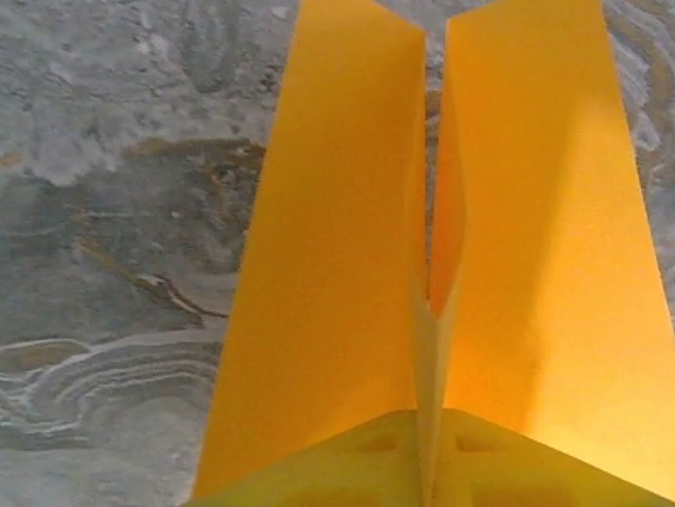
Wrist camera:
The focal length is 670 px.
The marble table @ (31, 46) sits 11.7 centimeters from the camera.
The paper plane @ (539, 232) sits 10.0 centimeters from the camera.
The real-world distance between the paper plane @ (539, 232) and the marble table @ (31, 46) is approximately 9.1 centimeters.
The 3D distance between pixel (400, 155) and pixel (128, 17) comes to 5.4 centimeters.
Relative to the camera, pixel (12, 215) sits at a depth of 12.3 centimeters.
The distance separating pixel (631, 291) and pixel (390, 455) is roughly 4.6 centimeters.
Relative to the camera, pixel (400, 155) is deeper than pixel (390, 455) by 3.0 centimeters.
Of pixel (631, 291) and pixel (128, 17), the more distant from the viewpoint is pixel (128, 17).
